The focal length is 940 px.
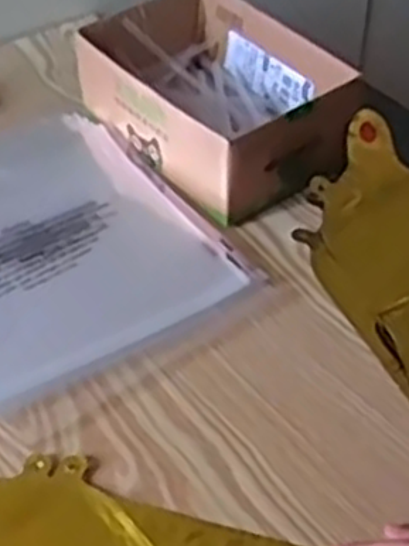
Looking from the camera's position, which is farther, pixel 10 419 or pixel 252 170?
pixel 252 170

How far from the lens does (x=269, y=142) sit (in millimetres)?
652

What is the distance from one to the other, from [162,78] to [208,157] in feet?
0.436

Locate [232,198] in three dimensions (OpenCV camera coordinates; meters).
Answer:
(0.019, -0.049, 0.648)

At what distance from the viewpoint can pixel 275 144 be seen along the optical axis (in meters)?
0.655

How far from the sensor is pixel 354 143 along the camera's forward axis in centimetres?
69.0

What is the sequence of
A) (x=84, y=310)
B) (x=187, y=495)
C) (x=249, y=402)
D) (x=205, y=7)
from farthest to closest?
(x=205, y=7)
(x=84, y=310)
(x=249, y=402)
(x=187, y=495)

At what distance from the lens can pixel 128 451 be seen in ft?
1.714

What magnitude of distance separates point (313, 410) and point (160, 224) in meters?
0.186

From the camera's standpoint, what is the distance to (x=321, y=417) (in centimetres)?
54.0

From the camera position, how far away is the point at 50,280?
62.1 cm

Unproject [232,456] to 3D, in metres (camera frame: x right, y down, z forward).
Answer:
(0.016, 0.103, 0.520)

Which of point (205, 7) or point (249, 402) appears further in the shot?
point (205, 7)

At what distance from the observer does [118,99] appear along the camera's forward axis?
2.302ft

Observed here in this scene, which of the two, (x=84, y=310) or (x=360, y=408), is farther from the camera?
(x=84, y=310)

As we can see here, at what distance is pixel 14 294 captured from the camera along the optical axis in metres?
0.610

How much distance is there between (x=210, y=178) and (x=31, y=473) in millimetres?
249

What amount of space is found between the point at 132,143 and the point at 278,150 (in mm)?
117

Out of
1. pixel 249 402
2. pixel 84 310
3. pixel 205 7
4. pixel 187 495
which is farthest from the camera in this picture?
pixel 205 7

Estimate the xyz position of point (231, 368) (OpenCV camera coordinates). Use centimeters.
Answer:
(1.6, 5.8, 57.0)

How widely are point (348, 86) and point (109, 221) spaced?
191 millimetres

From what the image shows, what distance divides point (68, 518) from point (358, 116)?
0.365m

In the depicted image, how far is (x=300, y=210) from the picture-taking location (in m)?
0.683
